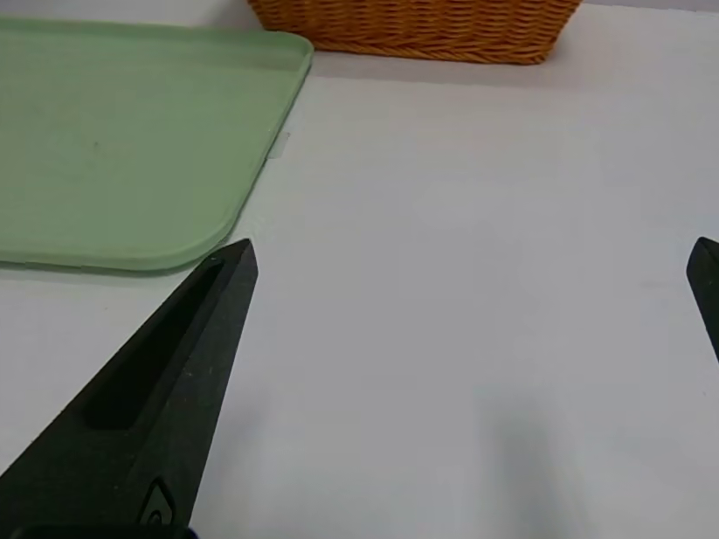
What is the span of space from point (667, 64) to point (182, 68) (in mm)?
372

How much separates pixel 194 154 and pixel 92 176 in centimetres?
5.3

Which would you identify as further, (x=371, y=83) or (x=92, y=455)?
(x=371, y=83)

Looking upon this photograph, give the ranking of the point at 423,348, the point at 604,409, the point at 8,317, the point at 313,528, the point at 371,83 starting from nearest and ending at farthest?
the point at 313,528, the point at 604,409, the point at 423,348, the point at 8,317, the point at 371,83

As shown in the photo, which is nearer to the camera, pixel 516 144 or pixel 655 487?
pixel 655 487

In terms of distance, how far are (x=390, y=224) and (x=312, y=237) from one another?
39 millimetres

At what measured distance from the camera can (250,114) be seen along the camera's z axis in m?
0.370

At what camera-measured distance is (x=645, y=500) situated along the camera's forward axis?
0.174 m

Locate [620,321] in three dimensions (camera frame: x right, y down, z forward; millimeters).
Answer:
(111, 22, 230)

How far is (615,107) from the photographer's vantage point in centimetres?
37.7

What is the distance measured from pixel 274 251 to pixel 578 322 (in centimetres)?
14.0

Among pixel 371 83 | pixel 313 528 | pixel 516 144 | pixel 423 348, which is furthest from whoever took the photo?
pixel 371 83

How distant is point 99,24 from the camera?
1.542 ft

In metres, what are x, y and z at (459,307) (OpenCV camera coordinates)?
(0.043, 0.016, 0.240)

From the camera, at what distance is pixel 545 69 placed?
42.7cm

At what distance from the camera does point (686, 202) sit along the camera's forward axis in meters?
0.291

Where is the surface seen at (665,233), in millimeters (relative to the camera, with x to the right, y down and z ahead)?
(153, -18, 271)

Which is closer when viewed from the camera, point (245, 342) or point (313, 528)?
point (313, 528)

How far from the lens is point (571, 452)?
0.618ft

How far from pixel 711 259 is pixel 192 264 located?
223mm

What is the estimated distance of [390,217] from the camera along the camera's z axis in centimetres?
28.7

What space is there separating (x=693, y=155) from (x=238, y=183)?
0.880 ft

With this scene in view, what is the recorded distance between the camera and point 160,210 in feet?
0.973
